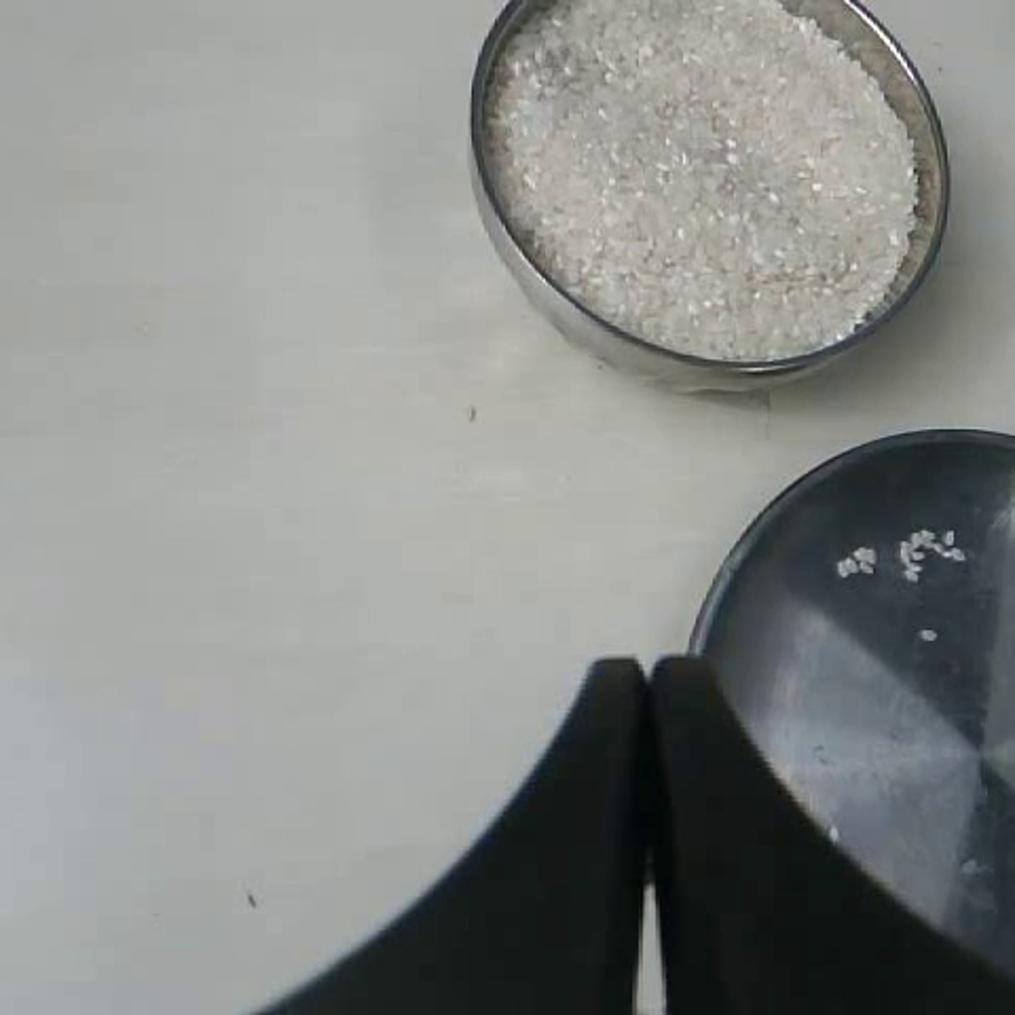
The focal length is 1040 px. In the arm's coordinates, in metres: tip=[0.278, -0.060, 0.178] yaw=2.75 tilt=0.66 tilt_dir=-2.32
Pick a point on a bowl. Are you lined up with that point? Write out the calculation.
Bowl: at (517, 223)
Where the gripper would land, going straight down: (468, 732)
Offset right in the image ≈ 0.002 m
Offset up in the image ≈ 0.129 m
Image right, in the arm's axes = (cos(yaw), sin(yaw)) = (cos(2.75), sin(2.75)) = (-0.924, 0.382)
Image up, in the arm's axes = (-sin(yaw), cos(yaw)) = (-0.382, -0.924)
Move = offset right * image right + offset up * image up = 0.002 * (-0.924, 0.382) + 0.129 * (-0.382, -0.924) = (-0.051, -0.118) m
Goal = tip + move = (0.278, -0.060) + (-0.051, -0.118) = (0.227, -0.178) m
Length of the move = sqrt((-0.051)^2 + (-0.118)^2) = 0.129 m
Lined up (within 0.02 m)? 0.129 >= 0.02, so no
